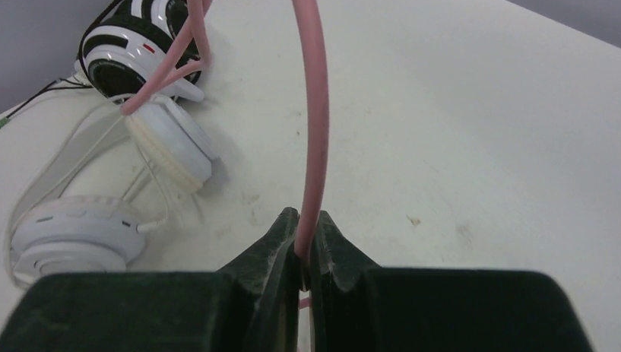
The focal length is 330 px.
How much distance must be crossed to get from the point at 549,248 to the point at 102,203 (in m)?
0.329

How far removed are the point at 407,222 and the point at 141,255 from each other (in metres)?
0.229

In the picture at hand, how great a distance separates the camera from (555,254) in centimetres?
23.2

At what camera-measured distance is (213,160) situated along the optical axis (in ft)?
1.088

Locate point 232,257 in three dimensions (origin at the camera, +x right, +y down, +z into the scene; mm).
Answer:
(-65, 67, 274)

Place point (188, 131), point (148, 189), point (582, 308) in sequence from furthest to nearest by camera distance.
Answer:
1. point (148, 189)
2. point (188, 131)
3. point (582, 308)

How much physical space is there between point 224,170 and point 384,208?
15.7 cm

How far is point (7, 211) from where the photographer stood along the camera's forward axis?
0.343 meters

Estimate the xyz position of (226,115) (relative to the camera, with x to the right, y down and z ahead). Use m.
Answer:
(-0.093, -0.066, 0.362)

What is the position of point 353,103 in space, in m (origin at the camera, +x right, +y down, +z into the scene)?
(0.045, -0.074, 0.341)

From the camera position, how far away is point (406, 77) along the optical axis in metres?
0.347

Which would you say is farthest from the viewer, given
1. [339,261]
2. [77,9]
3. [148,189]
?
[77,9]

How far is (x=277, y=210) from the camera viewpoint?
29.0 cm

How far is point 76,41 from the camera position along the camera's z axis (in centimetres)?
46.1

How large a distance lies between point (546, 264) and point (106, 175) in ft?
1.330

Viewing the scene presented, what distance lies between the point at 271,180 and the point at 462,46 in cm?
25.4

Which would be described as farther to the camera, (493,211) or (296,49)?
(296,49)

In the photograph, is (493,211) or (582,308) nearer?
(582,308)

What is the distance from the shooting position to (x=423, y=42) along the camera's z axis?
371mm

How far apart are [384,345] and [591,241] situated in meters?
0.282

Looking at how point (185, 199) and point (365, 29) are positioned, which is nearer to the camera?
point (185, 199)

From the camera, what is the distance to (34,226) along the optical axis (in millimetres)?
227

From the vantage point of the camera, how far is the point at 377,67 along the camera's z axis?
0.363 meters
